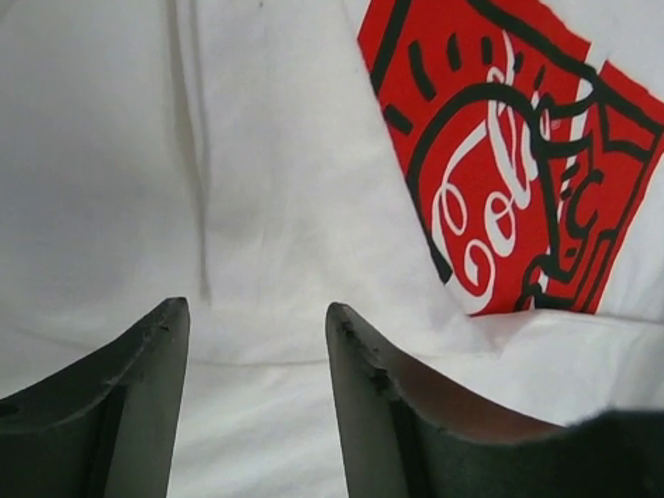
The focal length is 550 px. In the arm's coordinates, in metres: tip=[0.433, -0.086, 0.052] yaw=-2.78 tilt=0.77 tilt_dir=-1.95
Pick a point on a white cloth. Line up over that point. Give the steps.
White cloth: pixel (34, 234)
Where the gripper would land: (194, 272)
Offset right in the image ≈ -0.047 m
Offset up in the image ≈ 0.020 m
Image right, in the arm's axes = (cos(yaw), sin(yaw)) = (cos(-2.78), sin(-2.78)) = (-0.935, -0.354)
Image up, in the arm's axes = (-sin(yaw), cos(yaw)) = (0.354, -0.935)
Move = offset right * image right + offset up * image up = -0.047 * (-0.935, -0.354) + 0.020 * (0.354, -0.935) = (0.051, -0.002) m
Target = tip + move = (0.433, -0.086) + (0.051, -0.002) = (0.484, -0.088) m
Distance to move = sqrt(0.051^2 + (-0.002)^2) = 0.051 m
Already lined up (within 0.02 m)? 0.051 >= 0.02, so no
